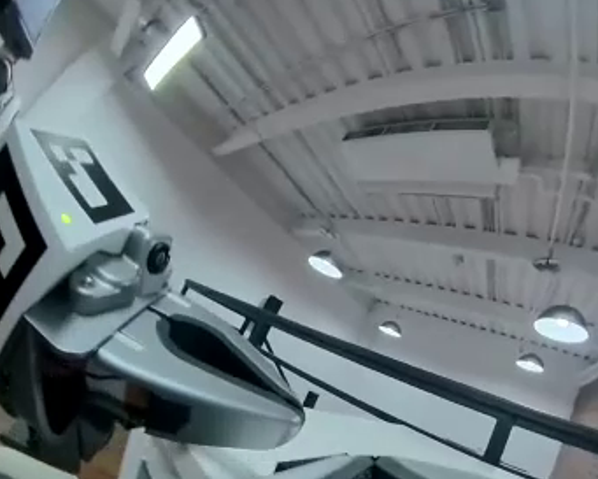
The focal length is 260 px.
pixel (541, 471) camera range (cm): 228.4
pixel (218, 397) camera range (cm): 11.0
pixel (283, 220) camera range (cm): 501.2
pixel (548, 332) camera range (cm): 164.2
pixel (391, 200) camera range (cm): 341.0
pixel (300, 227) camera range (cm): 499.4
